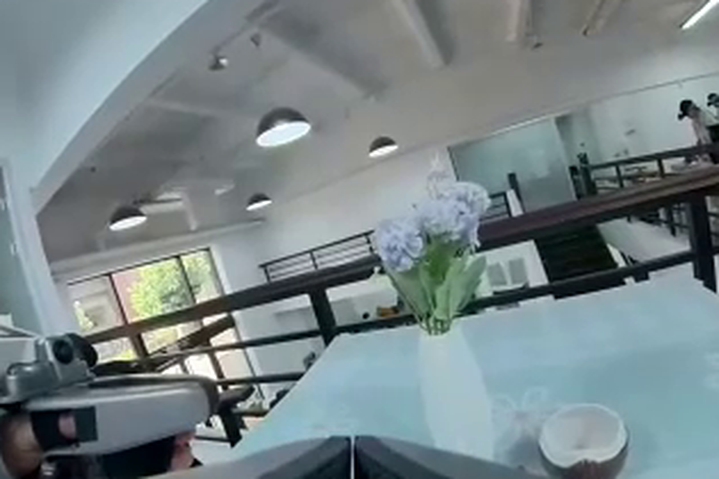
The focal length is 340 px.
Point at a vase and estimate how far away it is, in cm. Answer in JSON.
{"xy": [453, 388], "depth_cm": 34.4}
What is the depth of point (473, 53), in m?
5.319
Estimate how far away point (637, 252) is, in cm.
366.3
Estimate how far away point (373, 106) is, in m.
6.002
